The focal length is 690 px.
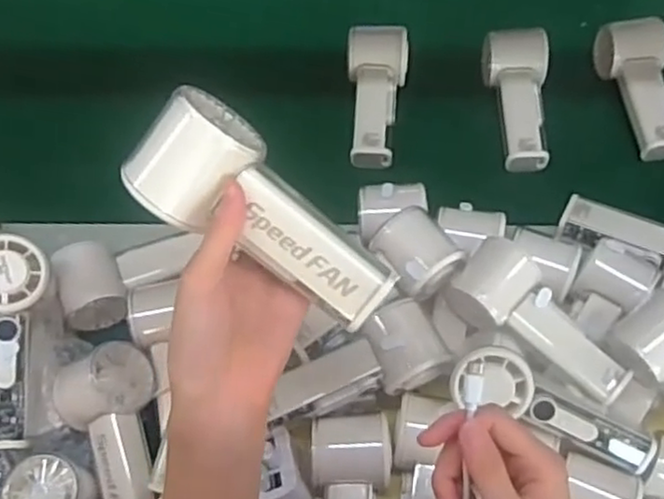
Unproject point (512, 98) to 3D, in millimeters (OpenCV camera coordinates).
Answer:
(182, -148, 701)

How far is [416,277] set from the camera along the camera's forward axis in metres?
0.527

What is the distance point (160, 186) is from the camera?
372mm

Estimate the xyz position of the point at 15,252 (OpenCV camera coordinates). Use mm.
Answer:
(-230, 5, 522)

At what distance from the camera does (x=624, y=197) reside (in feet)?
3.003

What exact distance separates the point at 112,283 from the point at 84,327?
43mm

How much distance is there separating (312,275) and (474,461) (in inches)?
5.15

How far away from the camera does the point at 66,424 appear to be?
1.750 feet

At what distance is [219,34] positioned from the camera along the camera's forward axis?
1.129 m

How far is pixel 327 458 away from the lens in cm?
49.6

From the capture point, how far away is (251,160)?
1.237 feet

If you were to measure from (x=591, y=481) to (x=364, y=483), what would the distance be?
169 mm

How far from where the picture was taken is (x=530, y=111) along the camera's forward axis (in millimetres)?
690

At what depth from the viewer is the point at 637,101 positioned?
2.281 ft

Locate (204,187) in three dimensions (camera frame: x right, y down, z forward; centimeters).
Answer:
(-6.7, -3.1, 37.7)
